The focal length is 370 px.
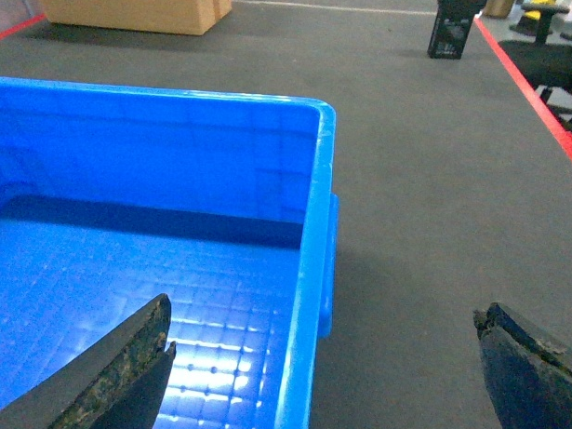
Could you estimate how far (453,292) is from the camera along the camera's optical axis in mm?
398

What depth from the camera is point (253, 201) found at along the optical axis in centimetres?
43.3

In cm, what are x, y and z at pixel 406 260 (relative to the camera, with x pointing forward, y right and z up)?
(43.3, 14.0, -5.3)

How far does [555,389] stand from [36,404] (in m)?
0.097

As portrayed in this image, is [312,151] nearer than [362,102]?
Yes

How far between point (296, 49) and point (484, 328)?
0.950m

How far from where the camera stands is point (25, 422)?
0.060m

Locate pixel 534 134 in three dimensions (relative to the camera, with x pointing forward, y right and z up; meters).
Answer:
(0.662, 0.441, 0.142)

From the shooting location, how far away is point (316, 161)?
0.288 metres

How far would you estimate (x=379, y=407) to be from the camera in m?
0.310

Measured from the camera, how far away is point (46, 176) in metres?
0.458

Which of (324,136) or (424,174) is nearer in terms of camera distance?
(324,136)

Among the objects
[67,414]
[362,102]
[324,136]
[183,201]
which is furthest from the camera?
[362,102]

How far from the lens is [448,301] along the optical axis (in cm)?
39.0

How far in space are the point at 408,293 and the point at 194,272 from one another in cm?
23.1

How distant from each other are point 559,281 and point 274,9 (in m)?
1.108

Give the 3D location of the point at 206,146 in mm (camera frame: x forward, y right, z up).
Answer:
(387, -82, 70)

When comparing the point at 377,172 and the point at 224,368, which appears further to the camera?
the point at 377,172

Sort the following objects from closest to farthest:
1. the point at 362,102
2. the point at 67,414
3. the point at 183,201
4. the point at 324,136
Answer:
1. the point at 67,414
2. the point at 324,136
3. the point at 183,201
4. the point at 362,102

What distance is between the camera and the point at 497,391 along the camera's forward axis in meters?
0.091

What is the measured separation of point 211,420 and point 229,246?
0.600 feet

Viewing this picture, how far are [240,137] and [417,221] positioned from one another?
0.840 ft

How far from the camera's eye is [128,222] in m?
0.455
